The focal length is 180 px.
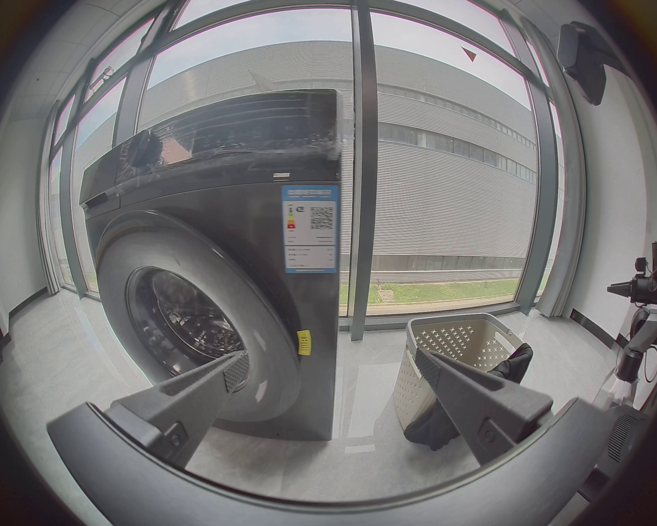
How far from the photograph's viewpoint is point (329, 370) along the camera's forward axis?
293mm

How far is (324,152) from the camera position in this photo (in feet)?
0.59

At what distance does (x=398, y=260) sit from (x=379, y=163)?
50.6 cm

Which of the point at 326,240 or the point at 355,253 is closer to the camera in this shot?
the point at 326,240

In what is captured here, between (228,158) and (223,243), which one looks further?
(223,243)

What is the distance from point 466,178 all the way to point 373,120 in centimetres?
64.0

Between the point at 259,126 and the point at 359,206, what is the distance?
572 millimetres

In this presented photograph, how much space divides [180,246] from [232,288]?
0.282 ft

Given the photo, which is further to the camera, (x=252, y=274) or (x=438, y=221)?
(x=438, y=221)

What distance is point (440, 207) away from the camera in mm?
836

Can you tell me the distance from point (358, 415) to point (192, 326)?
61.0cm

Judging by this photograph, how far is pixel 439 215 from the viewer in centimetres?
85.1

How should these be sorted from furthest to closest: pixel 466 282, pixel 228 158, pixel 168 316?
pixel 466 282, pixel 168 316, pixel 228 158

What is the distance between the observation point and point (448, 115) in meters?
0.67

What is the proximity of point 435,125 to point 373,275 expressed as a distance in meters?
0.88

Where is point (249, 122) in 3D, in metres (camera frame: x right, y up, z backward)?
(-0.092, 0.167, -0.166)

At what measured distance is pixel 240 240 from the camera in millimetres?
213

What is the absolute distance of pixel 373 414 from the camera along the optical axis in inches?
20.12

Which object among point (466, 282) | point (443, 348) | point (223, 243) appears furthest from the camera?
point (466, 282)

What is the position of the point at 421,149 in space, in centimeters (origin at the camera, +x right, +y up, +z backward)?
(47.4, 57.2, -73.9)

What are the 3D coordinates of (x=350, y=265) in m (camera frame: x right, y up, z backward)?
(0.110, -0.012, -0.871)

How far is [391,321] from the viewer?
989 mm

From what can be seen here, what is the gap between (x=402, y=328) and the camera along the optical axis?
3.214ft
